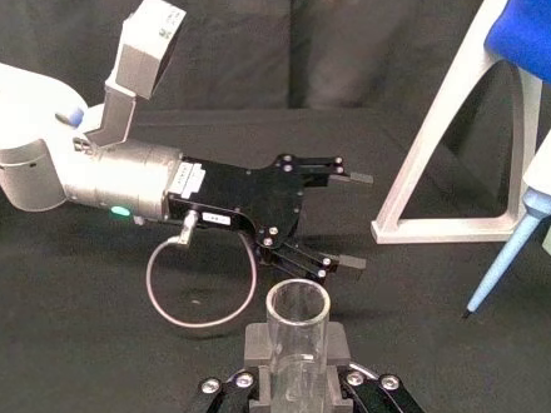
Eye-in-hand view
1. At what distance from the camera does the spot at pixel 55,157 appear (cm)? A rough figure will do. Say it as you would aloud.
thirty-five centimetres
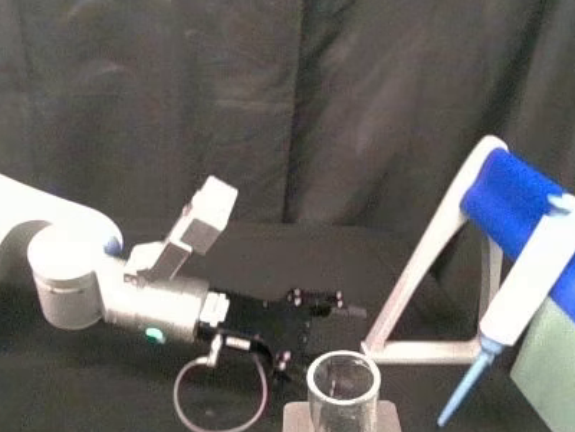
2. At what distance from the camera does the spot at pixel 483,295 appear (cm)? A rough figure will do. Say it as you would aloud.
sixty-five centimetres
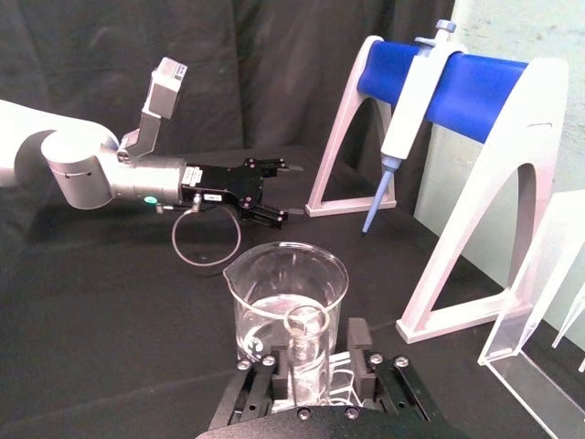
3. At what distance from the camera does the spot at pixel 60,271 appear (cm)? A rough figure will do. Say it as you would aloud.
forty-six centimetres
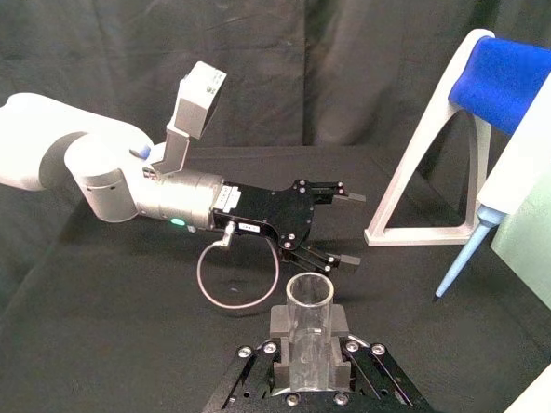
4. At what distance from the camera does the spot at pixel 527,136 appear (cm)? A rough figure will do. Say it as you would aloud.
twenty-five centimetres
